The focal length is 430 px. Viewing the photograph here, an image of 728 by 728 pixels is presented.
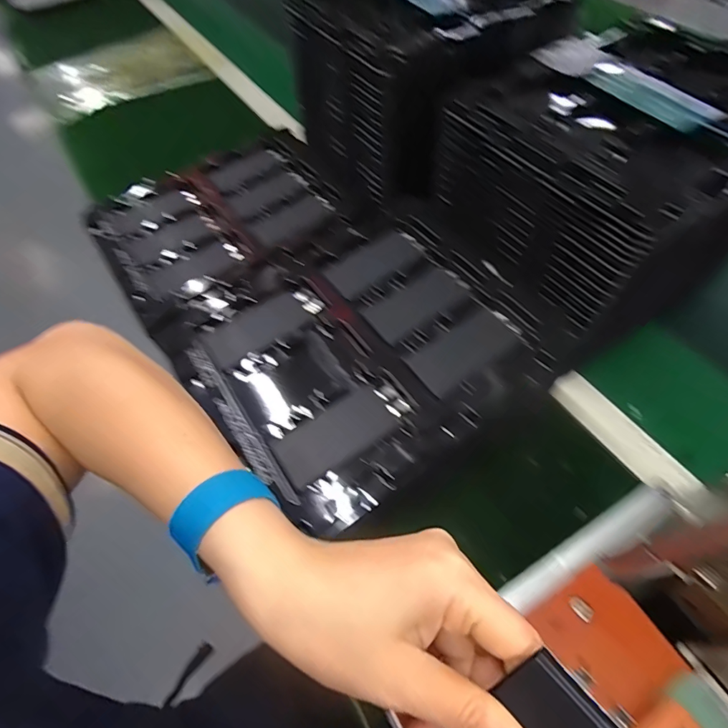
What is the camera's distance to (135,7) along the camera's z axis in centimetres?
106.6

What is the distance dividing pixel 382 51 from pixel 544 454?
1.350 feet

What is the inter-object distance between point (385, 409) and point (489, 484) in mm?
149

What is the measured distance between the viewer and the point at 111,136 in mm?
834

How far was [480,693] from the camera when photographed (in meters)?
0.164

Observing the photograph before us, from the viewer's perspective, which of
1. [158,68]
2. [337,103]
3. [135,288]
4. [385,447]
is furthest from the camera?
[158,68]

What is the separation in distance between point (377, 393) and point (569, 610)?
0.176 m

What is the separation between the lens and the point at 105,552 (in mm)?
369

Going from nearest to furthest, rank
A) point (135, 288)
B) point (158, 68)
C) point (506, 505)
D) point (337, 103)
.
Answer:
point (506, 505) → point (135, 288) → point (337, 103) → point (158, 68)

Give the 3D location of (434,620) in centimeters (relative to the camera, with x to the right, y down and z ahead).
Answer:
(2.8, 10.0, 16.7)

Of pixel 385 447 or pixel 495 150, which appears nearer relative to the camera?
pixel 385 447

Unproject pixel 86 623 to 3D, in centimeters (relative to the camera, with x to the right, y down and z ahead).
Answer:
(-23.7, 22.2, 36.6)

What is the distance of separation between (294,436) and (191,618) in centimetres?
25.3

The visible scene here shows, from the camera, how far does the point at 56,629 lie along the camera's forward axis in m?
0.353

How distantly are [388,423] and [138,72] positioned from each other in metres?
1.070

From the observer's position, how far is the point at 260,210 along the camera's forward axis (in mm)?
489

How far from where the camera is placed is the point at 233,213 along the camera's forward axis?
0.489 meters

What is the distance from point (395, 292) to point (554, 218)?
5.47 inches

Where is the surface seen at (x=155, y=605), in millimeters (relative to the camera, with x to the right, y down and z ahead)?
(-193, 225, 398)

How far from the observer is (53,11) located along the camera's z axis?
97.4 centimetres

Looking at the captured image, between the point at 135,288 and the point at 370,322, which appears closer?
the point at 370,322

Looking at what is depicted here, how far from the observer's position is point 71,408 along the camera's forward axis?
0.248 m

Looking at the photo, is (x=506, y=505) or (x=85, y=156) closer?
(x=506, y=505)
